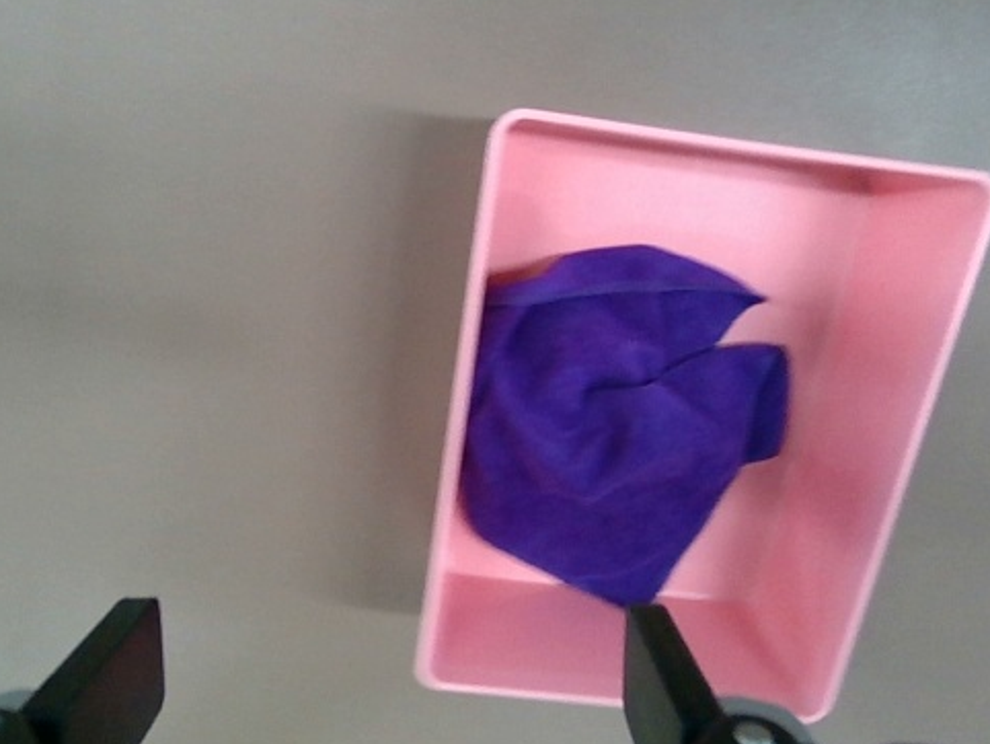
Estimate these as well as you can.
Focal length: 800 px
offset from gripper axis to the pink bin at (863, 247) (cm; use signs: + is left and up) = -25.7, 7.4
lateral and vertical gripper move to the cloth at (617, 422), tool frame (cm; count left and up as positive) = -11.2, -3.1
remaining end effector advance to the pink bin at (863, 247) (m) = 0.315
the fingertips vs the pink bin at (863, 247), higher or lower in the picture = lower
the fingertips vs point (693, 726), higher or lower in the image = higher
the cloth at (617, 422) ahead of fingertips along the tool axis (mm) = 314
